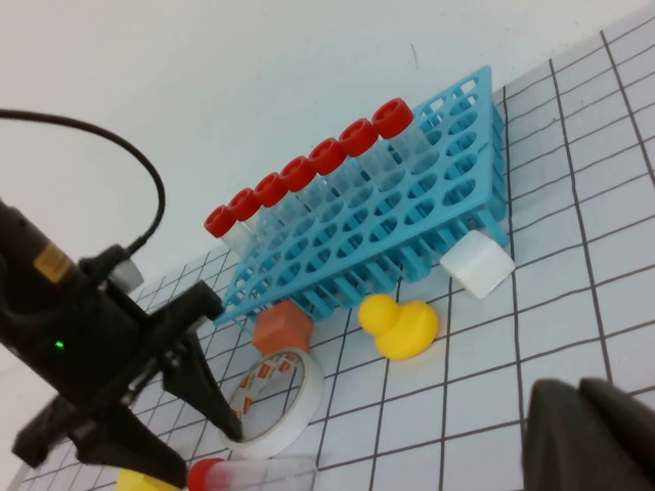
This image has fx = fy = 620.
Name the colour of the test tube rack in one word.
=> Blue
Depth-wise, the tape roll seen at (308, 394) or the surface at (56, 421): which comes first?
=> The surface at (56, 421)
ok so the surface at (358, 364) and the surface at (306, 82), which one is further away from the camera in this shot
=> The surface at (306, 82)
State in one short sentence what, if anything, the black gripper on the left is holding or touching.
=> The gripper's fingers are open around the lower part of the scene, and it does not appear to be gripping anything.
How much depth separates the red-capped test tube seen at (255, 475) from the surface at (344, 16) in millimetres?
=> Around 150 mm
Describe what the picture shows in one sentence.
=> A black robotic gripper is over a white surface with a dark grid, where a blue rack of red-capped tubes stands near a yellow rubber duck, a roll of tape, a loose red-capped tube and some small blocks.
